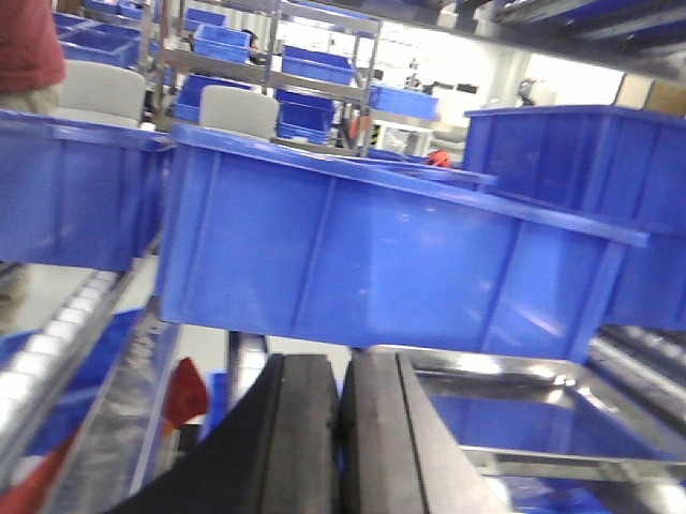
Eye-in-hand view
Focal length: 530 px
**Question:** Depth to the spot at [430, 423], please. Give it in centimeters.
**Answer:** approximately 8.8 cm

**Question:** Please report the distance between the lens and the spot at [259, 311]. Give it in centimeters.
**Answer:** approximately 50.3 cm

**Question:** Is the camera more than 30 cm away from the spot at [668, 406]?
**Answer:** yes

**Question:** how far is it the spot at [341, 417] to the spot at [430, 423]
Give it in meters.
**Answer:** approximately 0.016 m

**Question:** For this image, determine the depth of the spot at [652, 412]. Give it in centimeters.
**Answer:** approximately 53.2 cm

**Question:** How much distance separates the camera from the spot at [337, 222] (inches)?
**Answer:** approximately 19.1 in

